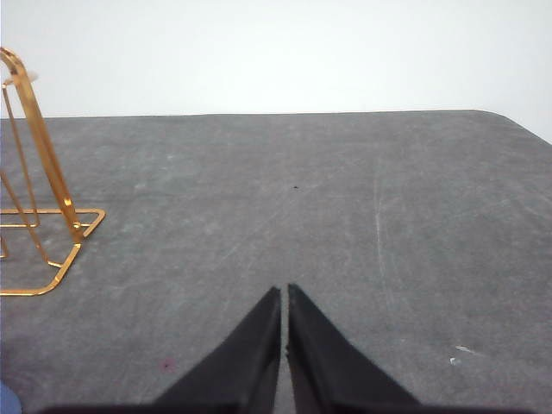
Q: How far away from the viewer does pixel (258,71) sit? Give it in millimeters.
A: 673 mm
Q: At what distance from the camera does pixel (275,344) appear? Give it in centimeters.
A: 10.0 cm
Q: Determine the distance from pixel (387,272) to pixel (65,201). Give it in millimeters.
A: 281 mm
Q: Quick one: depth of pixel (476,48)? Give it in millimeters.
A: 652 mm
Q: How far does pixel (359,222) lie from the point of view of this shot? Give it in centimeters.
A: 39.5 cm
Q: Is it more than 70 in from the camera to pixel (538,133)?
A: no
